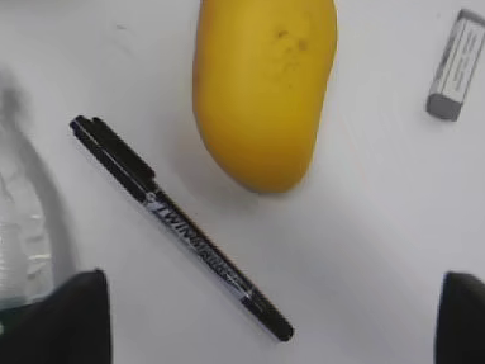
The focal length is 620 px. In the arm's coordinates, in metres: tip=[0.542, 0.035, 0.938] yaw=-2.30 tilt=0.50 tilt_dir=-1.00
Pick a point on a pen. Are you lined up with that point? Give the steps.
Pen: pixel (181, 227)
Where the gripper would land: (213, 270)
Offset right in the image: about -0.014 m
Offset up in the image: about 0.018 m
Image right, in the arm's axes = (cos(yaw), sin(yaw)) = (cos(-2.30), sin(-2.30)) = (-0.666, -0.746)
Image up, in the arm's axes = (-sin(yaw), cos(yaw)) = (0.746, -0.666)
Move = offset right * image right + offset up * image up = -0.014 * (-0.666, -0.746) + 0.018 * (0.746, -0.666) = (0.023, -0.002) m
Goal = tip + move = (0.542, 0.035) + (0.023, -0.002) = (0.565, 0.033) m
Length of the move = sqrt(0.023^2 + (-0.002)^2) = 0.023 m
Lined up (within 0.02 m)? 0.023 >= 0.02, so no
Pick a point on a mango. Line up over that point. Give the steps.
Mango: pixel (265, 52)
Where the gripper would land: (213, 270)
Offset right in the image: about 0.017 m
Offset up in the image: about 0.089 m
Image right, in the arm's axes = (cos(yaw), sin(yaw)) = (cos(-2.30), sin(-2.30)) = (-0.666, -0.746)
Image up, in the arm's axes = (-sin(yaw), cos(yaw)) = (0.746, -0.666)
Move = offset right * image right + offset up * image up = 0.017 * (-0.666, -0.746) + 0.089 * (0.746, -0.666) = (0.055, -0.072) m
Goal = tip + move = (0.542, 0.035) + (0.055, -0.072) = (0.597, -0.037) m
Length of the move = sqrt(0.055^2 + (-0.072)^2) = 0.091 m
Lined up before the move (within 0.02 m)? 0.091 >= 0.02, so no
